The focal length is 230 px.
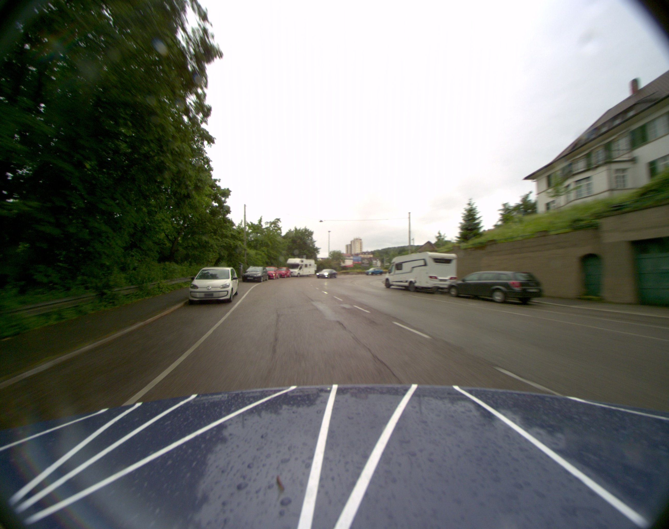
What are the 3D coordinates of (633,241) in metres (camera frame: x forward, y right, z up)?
(9.99, 12.66, 1.07)

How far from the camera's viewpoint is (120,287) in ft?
26.5

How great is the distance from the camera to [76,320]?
653 cm

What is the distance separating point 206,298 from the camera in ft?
30.3

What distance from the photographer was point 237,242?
83.0ft

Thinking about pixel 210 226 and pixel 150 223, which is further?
pixel 210 226

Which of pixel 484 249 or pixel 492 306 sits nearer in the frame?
pixel 492 306

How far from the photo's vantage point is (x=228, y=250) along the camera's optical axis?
2667 centimetres

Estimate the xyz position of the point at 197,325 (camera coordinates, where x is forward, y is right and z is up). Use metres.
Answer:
(6.85, -4.04, -1.70)

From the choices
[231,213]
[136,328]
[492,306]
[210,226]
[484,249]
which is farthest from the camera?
[231,213]

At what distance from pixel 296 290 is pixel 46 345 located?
11906mm

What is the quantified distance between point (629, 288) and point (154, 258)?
25.7 m

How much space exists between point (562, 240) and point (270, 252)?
3168 cm

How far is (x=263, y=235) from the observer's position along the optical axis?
38.1 metres

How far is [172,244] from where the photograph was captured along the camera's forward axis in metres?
21.3

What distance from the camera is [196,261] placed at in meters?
19.8

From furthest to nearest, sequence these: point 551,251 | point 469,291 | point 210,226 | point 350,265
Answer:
1. point 350,265
2. point 210,226
3. point 551,251
4. point 469,291

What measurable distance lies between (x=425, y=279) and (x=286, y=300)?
29.8 feet

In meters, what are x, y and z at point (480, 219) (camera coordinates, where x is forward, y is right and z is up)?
(24.19, 14.89, 4.86)

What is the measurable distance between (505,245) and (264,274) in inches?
770

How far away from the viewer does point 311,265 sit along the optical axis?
132ft

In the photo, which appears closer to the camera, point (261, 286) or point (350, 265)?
point (261, 286)

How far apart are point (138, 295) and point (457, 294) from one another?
15.1m
